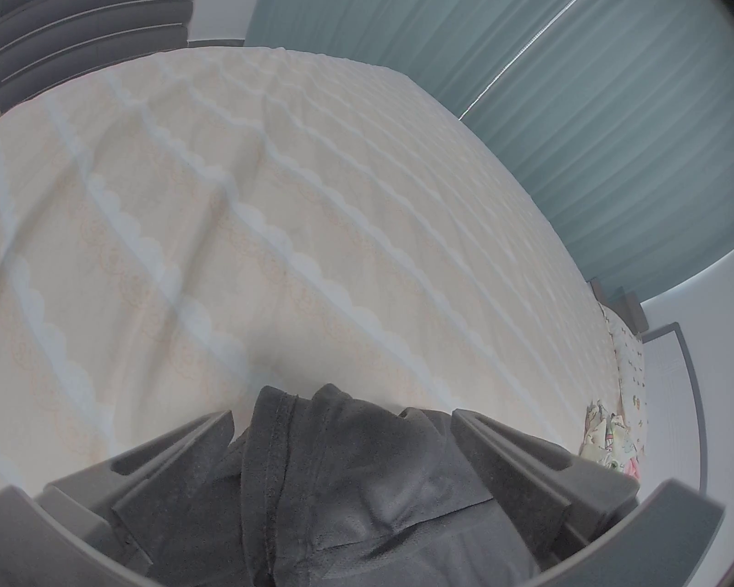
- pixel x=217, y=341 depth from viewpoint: 11.1 cm
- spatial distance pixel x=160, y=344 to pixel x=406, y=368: 15.6 cm
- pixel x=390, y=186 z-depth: 26.4 cm
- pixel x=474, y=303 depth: 25.4 cm
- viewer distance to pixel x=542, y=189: 111.7 cm
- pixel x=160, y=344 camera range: 9.2 cm
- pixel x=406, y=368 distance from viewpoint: 16.8 cm
